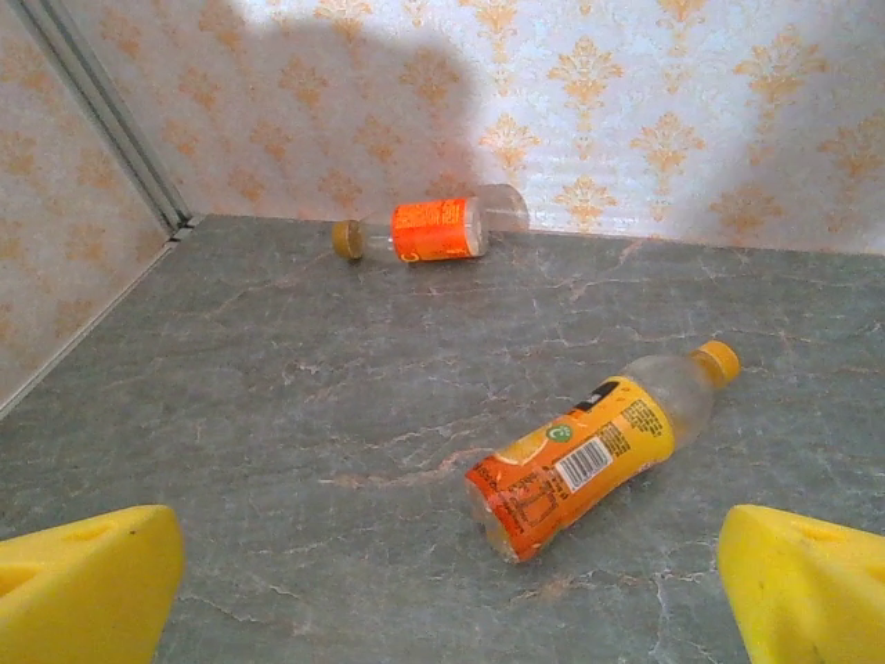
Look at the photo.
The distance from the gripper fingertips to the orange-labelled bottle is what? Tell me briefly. approx 24.5 cm
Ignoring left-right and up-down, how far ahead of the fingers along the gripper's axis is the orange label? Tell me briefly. Around 43.8 cm forward.
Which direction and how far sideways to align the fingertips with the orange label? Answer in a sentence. It's 1.6 cm to the left.
